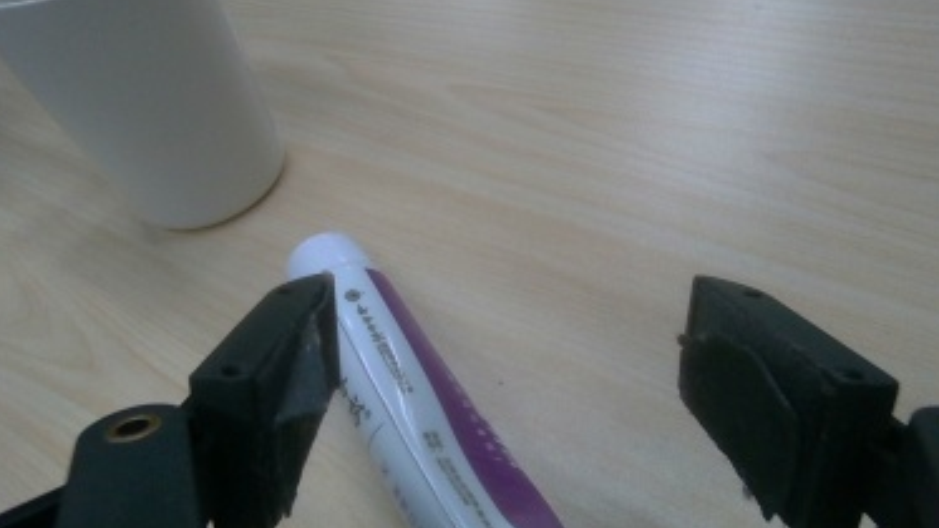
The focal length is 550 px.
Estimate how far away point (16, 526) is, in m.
0.06
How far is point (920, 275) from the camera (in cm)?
16.4
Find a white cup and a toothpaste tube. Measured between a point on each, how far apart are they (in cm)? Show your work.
White cup: pixel (114, 38), depth ≈ 16.5 cm
Toothpaste tube: pixel (482, 519), depth ≈ 11.3 cm
Offset in the image plane ≈ 16.5 cm
Depth offset = 16.5 - 11.3 = 5.2 cm
Total distance = √(offset in the image plane² + depth offset²) = √(16.5² + 5.2²) = 17.3 cm
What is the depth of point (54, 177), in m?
0.27
